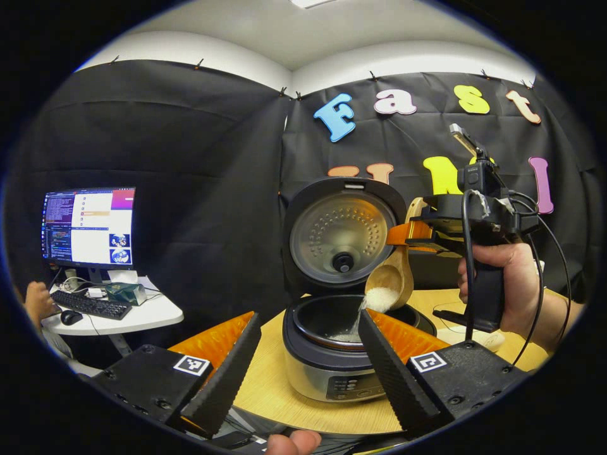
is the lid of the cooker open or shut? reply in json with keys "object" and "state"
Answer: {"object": "cooker lid", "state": "open"}
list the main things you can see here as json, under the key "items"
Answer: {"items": ["rice cooker", "wooden scoop", "monitor", "keyboard", "mouse", "colourful letters", "black curtain", "round wooden table", "white desk", "gripper", "hand"]}
Given the point at (429, 289) and the point at (363, 231), return the one farther from the camera. Answer in a sentence.
Answer: I think the point at (429, 289).
Depth check: which is nearer the camera, the point at (340, 96) or the rice cooker near (332, 361)? Answer in a sentence.
Answer: I'd say the rice cooker near (332, 361).
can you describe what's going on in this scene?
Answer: a hand-held gripper is holding a wooden scoop and tipping something white and grainy, probably rice, into a cooker on a wooden table. black sheets cover the walls behind, with colourful letters stuck on one of them. off to the left there's a white desk with a monitor, keyboard and mouse, and part of a person beside it.
